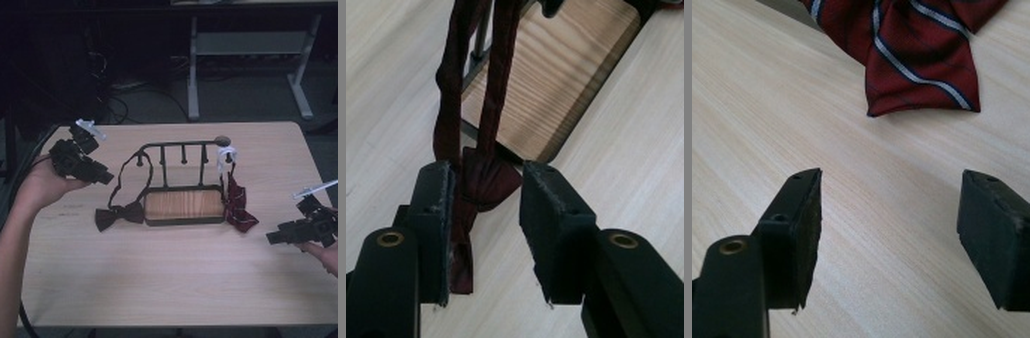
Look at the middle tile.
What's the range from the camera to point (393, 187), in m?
0.268 m.
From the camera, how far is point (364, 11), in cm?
30.1 cm.
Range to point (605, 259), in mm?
72 mm.
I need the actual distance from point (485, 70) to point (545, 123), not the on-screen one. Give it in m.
0.072 m.
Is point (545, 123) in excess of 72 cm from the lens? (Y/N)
N.
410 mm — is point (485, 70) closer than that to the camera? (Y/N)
Y.
